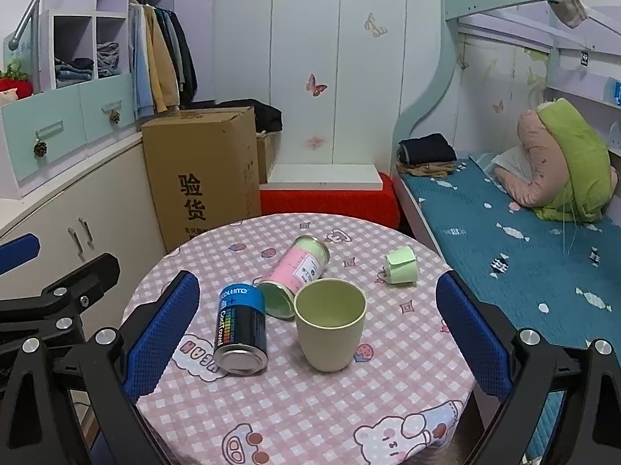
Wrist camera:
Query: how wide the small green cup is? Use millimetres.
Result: 57 millimetres
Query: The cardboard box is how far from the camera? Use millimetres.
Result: 1209 millimetres
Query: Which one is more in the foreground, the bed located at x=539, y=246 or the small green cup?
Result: the small green cup
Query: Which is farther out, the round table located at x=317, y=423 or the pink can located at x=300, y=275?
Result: the pink can
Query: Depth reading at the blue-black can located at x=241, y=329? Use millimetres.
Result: 322 millimetres
